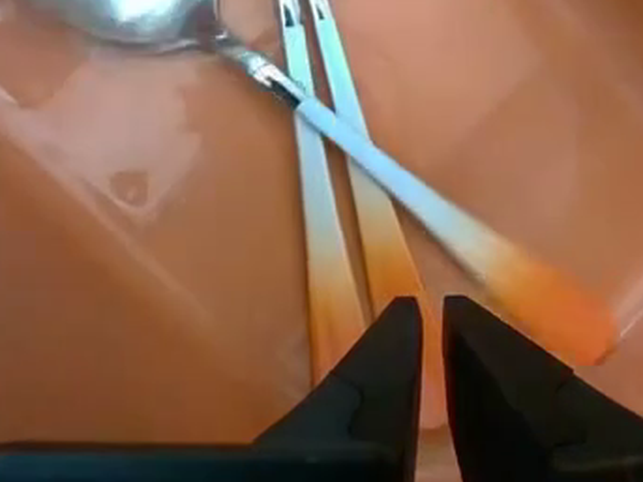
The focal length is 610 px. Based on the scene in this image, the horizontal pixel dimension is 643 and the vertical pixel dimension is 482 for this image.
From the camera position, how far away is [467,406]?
0.09 meters

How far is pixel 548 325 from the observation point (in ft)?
0.47

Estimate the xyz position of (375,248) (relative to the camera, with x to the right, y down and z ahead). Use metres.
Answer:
(0.012, 0.002, 0.135)

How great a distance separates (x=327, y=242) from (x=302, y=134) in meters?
0.02

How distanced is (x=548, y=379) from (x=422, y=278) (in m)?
0.07

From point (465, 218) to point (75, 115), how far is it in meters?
0.09

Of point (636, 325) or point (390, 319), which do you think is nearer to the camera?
point (390, 319)

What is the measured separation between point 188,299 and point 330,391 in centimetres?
7.1

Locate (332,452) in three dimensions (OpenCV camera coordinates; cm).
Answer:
(0.1, 1.2, 3.6)

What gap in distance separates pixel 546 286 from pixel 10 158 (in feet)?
0.40

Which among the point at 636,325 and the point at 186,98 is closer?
the point at 186,98

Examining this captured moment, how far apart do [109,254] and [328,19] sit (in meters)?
0.07

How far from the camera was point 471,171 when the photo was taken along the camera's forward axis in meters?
0.14

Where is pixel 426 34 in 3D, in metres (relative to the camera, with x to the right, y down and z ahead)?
(0.023, -0.046, 0.132)

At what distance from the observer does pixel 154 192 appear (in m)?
0.13

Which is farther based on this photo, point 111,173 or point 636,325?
point 636,325

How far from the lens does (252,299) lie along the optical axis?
138mm

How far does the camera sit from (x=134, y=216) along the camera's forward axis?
0.13m

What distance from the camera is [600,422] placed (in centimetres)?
6.1

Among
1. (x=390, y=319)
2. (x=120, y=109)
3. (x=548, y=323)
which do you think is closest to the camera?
(x=390, y=319)

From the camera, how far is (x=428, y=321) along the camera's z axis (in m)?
0.14

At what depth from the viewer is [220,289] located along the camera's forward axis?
136 millimetres

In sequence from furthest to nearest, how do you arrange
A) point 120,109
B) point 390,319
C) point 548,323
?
1. point 548,323
2. point 120,109
3. point 390,319
